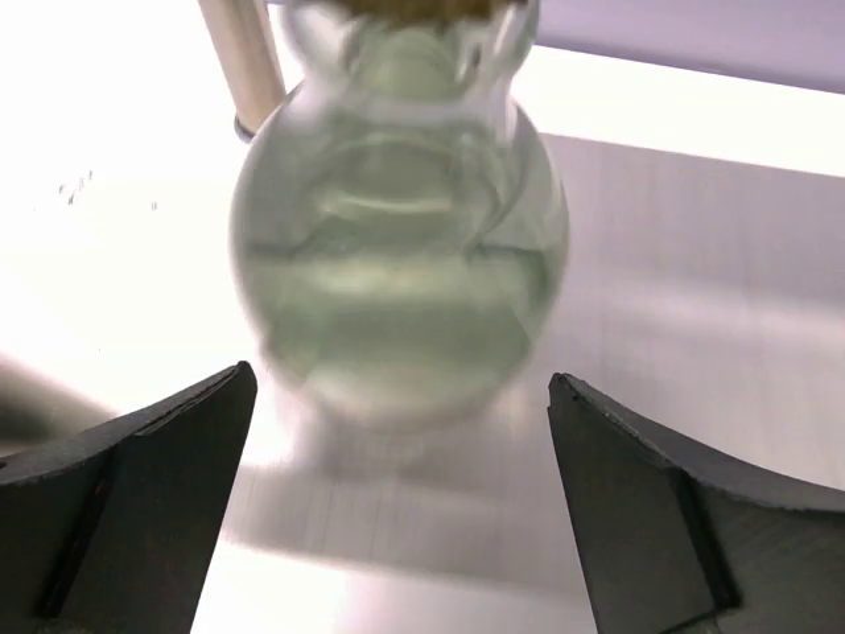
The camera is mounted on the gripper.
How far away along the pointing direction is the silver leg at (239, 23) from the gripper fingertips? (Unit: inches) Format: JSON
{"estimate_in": 4.8}
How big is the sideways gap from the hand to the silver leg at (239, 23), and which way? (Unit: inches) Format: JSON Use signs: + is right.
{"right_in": -2.4}
